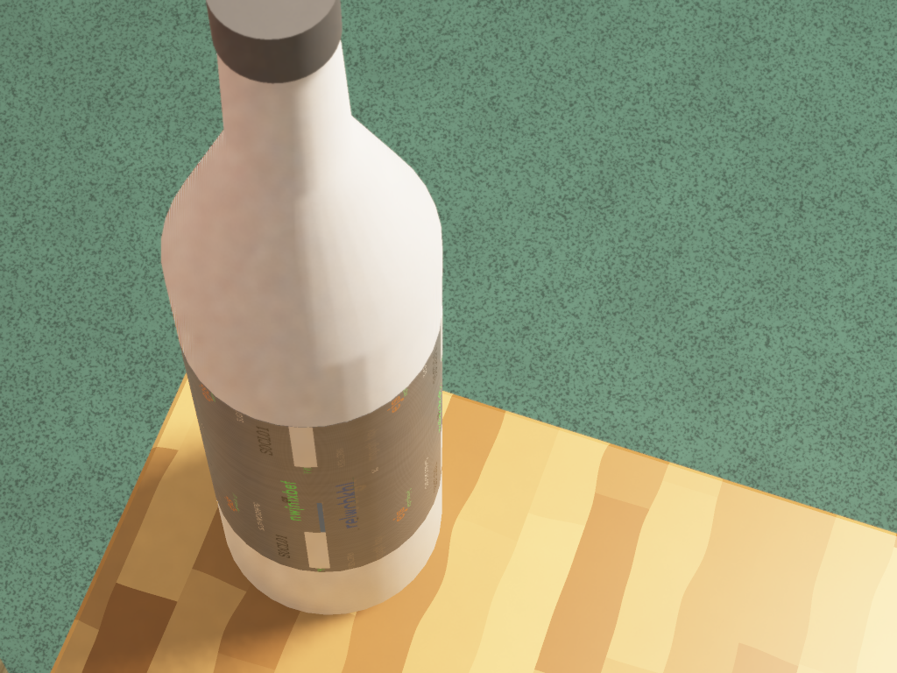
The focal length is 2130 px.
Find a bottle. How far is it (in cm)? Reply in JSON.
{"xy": [309, 320], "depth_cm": 54.7}
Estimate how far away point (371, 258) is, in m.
0.544
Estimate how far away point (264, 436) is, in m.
0.599
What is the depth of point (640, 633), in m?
0.719
